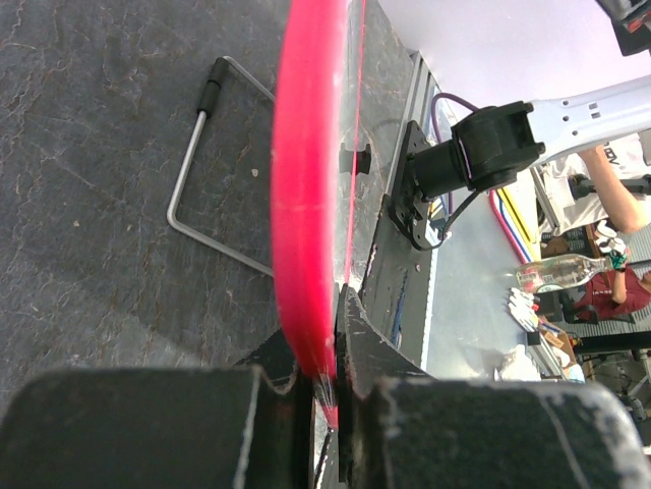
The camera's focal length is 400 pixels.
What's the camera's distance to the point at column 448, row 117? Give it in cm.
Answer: roughly 74.6 cm
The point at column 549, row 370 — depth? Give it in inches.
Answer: roughly 32.6 in
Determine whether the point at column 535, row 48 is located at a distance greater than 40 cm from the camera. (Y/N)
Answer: Y
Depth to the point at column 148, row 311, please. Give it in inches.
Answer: roughly 8.4 in
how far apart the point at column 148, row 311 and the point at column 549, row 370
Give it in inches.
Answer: roughly 33.8 in
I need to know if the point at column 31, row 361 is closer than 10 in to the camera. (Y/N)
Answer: Y
